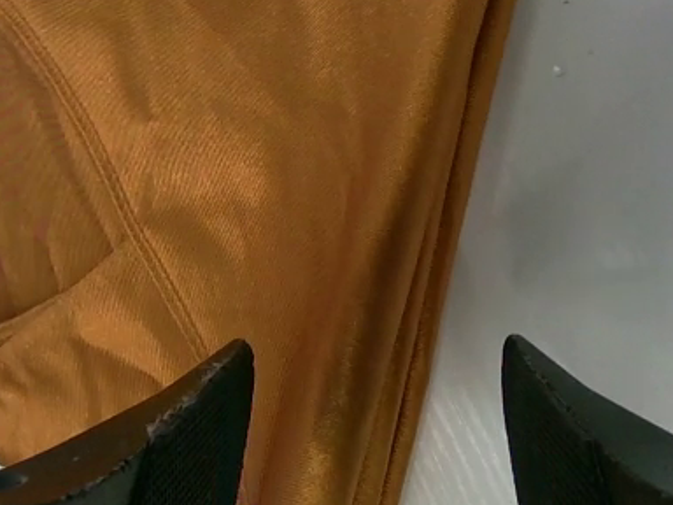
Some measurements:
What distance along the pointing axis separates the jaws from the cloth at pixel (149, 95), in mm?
88 mm
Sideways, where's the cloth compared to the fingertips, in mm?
67 mm left
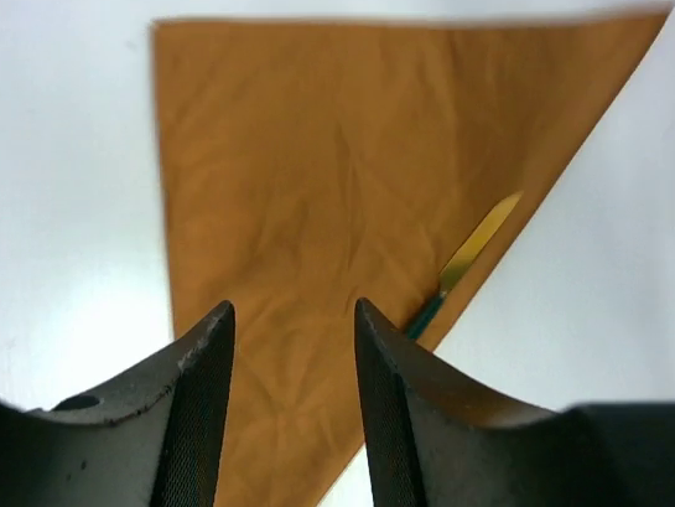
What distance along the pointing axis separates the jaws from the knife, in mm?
195 mm
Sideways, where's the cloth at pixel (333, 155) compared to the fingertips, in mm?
33 mm right
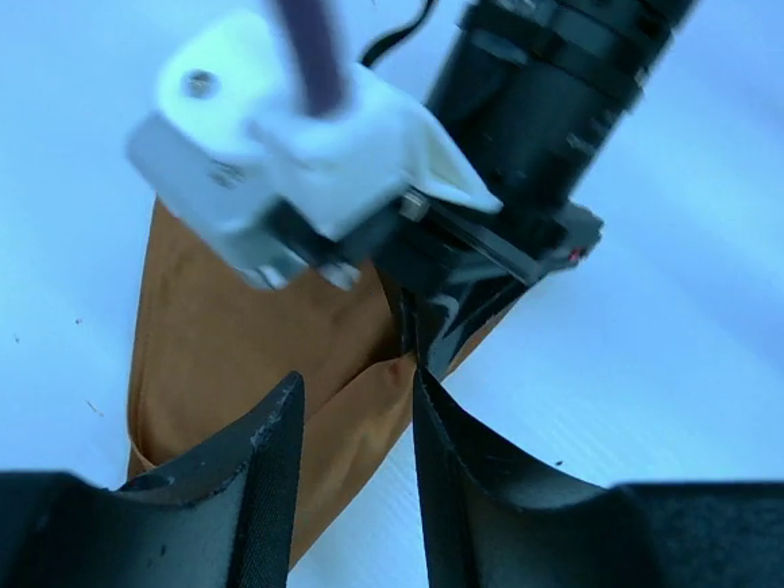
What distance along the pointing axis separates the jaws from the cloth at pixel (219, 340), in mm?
79 mm
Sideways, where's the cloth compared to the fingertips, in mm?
68 mm left
